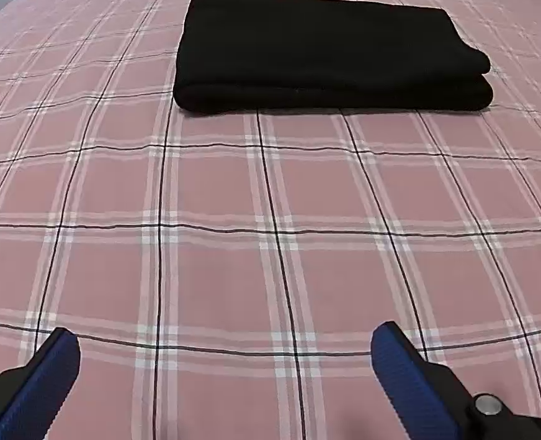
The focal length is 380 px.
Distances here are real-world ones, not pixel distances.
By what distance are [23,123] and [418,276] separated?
42.8cm

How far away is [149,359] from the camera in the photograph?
214 millimetres

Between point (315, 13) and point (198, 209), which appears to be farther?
point (315, 13)

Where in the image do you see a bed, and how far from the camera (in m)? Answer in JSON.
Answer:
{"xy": [162, 249], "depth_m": 0.263}

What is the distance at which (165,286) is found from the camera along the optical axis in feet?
0.805

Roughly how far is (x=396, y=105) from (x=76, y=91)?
36.4 cm

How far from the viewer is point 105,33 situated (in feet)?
1.629

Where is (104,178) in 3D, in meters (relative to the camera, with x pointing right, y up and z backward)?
(-0.142, 0.036, -0.305)

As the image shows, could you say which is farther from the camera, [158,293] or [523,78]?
[523,78]

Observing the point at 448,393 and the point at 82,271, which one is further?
the point at 82,271

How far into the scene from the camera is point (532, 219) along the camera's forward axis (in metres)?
0.287

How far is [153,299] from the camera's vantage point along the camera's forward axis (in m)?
0.239

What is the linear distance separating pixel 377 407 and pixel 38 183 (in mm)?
329

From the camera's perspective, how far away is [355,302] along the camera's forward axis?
0.798 ft

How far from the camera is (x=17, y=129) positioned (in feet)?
1.166

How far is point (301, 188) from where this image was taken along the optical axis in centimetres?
30.1

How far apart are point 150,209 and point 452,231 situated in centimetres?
23.9

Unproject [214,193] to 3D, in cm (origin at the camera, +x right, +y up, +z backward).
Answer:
(-4.4, 2.1, -29.5)
